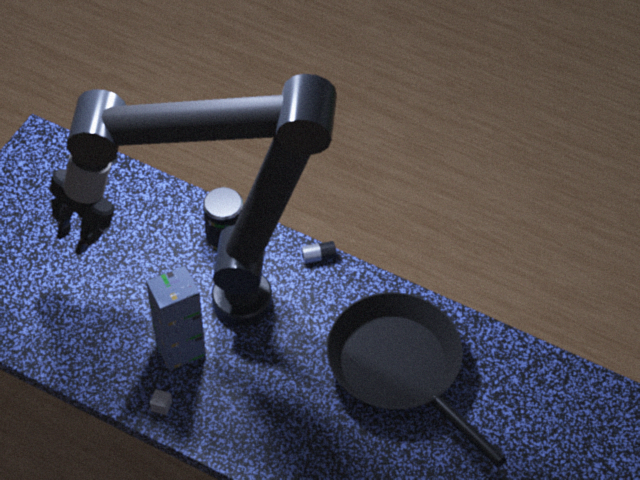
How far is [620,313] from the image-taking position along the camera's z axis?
331.8cm

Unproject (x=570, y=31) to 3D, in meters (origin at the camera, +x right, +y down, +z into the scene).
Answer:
(0.685, -0.571, 3.846)

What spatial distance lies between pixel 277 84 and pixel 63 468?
1206mm

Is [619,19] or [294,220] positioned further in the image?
[619,19]

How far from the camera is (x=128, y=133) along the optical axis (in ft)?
7.327

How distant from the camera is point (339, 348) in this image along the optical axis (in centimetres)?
251.2

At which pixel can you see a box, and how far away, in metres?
[176, 317], 2.371 metres

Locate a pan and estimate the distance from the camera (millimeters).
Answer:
(401, 357), 2513 millimeters

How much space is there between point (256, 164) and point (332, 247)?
0.986 meters

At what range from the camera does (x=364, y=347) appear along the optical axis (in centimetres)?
252.4

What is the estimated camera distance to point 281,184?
222.8cm

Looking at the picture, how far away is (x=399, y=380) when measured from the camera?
248.5cm

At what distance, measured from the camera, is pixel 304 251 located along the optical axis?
8.558 ft

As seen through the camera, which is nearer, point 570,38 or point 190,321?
point 190,321

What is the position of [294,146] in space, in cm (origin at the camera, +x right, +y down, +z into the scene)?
(-3.9, -14.1, 212.6)

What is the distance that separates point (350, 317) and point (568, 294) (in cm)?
97.7

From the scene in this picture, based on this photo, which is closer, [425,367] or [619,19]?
[425,367]

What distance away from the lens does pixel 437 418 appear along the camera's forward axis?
2.447 m

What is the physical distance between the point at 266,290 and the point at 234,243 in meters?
0.187
